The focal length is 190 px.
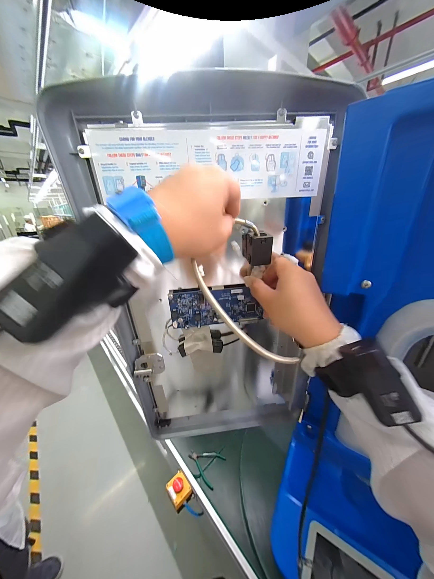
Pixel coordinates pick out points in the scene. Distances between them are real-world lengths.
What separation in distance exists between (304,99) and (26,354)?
37.3cm

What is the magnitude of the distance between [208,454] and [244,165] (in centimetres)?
99.5

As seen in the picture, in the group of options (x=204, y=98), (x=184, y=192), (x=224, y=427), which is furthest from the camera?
(x=224, y=427)

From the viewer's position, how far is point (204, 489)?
69.9 centimetres

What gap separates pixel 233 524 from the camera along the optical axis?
2.016ft

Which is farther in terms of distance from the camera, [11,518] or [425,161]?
[11,518]

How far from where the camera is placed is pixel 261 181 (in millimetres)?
260

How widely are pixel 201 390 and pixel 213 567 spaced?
87.6 cm

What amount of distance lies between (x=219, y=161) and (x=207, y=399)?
29.20 inches

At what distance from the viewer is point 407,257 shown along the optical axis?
0.752 ft

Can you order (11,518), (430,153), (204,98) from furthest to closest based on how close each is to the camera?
(11,518), (204,98), (430,153)

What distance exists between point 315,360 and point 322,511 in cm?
64.7

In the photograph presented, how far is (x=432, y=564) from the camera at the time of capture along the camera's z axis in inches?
6.50

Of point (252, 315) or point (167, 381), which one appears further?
point (167, 381)

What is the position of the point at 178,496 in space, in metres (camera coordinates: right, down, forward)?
(-0.139, 0.745, 0.683)

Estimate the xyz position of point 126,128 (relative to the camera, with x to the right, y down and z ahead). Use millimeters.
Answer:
(-110, -194, 229)

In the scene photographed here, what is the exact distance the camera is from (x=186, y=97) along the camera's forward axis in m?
0.229

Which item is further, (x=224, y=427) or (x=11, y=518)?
(x=11, y=518)

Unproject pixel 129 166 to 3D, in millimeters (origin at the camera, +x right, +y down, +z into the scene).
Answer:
(-110, -154, 239)

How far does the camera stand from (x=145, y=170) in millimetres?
242

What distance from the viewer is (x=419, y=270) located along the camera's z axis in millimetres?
328

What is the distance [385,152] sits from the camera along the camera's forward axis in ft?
0.618

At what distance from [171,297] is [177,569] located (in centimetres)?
133.9
